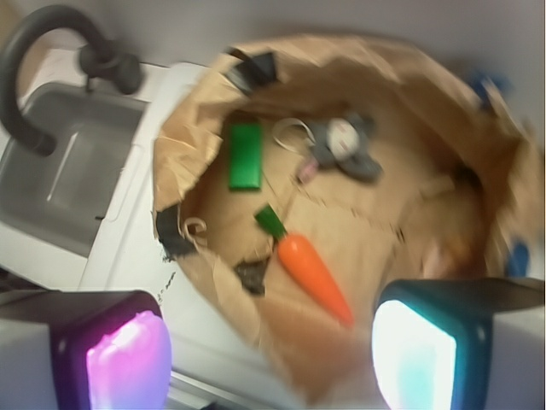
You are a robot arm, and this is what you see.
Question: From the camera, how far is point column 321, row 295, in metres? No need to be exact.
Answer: 0.24m

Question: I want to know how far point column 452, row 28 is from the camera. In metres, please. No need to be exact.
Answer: 0.19m

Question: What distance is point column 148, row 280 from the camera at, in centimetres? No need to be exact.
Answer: 27cm

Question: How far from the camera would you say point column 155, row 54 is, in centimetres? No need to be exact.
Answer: 31cm

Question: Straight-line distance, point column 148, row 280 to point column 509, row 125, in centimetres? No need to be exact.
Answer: 31cm

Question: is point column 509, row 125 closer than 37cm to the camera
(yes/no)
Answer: Yes

